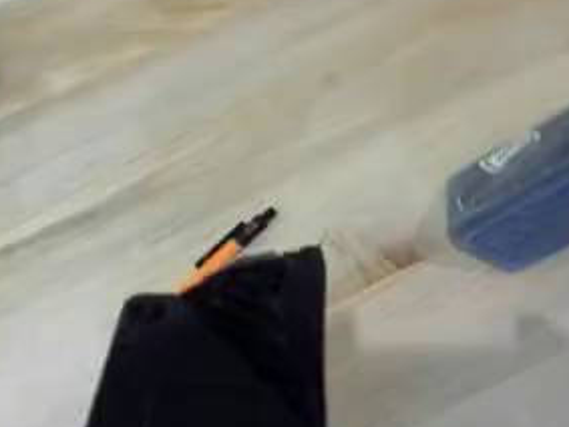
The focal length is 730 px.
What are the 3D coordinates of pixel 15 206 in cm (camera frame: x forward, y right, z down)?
(52.3, -18.7, -0.5)

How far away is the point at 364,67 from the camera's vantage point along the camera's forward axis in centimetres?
52.1

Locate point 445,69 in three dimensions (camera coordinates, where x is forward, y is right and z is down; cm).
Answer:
(51.3, 11.4, -10.2)

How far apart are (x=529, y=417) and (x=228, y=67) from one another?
314 millimetres

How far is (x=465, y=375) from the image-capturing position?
0.46 m

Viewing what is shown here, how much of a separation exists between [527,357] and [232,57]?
29.1cm

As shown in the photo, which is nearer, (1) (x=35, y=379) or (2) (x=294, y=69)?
(1) (x=35, y=379)

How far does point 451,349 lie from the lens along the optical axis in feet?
1.51

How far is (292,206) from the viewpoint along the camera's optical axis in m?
0.50

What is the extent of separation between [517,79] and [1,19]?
1.265 ft

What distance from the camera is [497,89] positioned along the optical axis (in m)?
0.50

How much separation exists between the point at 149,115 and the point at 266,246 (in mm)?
130

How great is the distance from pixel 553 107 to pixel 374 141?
12.6cm

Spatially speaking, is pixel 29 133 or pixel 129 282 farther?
pixel 29 133

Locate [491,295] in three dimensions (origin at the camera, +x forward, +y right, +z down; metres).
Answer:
(0.467, 0.134, 0.053)

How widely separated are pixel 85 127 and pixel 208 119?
0.291 feet

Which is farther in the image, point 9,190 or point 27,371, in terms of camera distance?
point 9,190

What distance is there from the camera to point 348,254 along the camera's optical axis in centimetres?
48.6

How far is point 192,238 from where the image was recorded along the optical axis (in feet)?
1.65

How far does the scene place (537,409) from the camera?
1.461 ft

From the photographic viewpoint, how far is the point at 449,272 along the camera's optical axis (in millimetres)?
474
